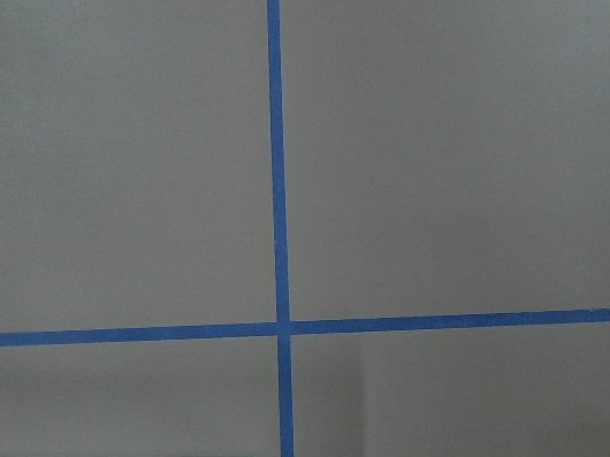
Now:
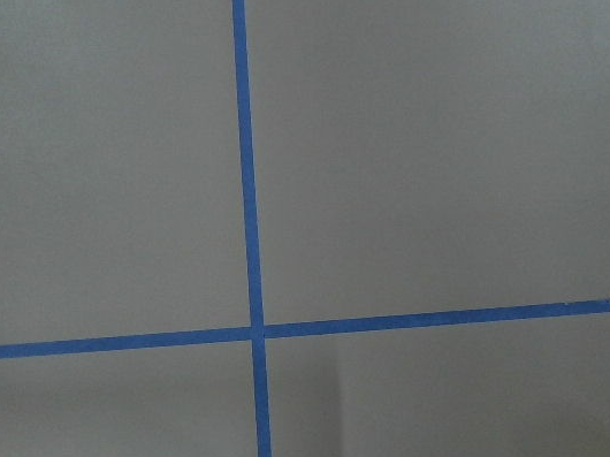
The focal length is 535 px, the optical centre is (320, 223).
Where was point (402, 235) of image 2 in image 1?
[429, 236]
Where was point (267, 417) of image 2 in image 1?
[290, 412]
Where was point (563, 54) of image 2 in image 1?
[595, 62]
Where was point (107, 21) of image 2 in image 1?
[143, 15]
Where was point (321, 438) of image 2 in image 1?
[344, 435]
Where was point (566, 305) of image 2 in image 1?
[592, 312]
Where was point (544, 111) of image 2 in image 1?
[575, 118]
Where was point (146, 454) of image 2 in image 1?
[170, 445]
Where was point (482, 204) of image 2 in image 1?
[510, 208]
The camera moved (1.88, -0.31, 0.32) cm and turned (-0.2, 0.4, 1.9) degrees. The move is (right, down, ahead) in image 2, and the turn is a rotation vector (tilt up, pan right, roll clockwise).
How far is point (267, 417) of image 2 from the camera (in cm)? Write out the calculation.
Match in image 1: (290, 412)
Lens distortion: small
With the camera's turn undone = (290, 412) rotated by (0.2, -0.4, -1.9) degrees = (293, 411)
Shift in x = 293 - 267 = 26 px
Pixels from centre = 293 - 320 = -27 px
Depth = (focal length * move right - pixels from centre * move ahead) / shift = (535 * 1.88 - (-27) * 0.32) / 26 = (1005.8 - (-8.64)) / 26 = 1014.44 / 26 = 39.0 cm
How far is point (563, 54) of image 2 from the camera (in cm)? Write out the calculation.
Match in image 1: (595, 62)
Lens distortion: small
With the camera's turn undone = (595, 62) rotated by (0.2, -0.4, -1.9) degrees = (585, 52)
Shift in x = 585 - 563 = 22 px
Pixels from centre = 585 - 320 = 265 px
Depth = (focal length * move right - pixels from centre * move ahead) / shift = (535 * 1.88 - 265 * 0.32) / 22 = (1005.8 - 84.8) / 22 = 921 / 22 = 41.9 cm
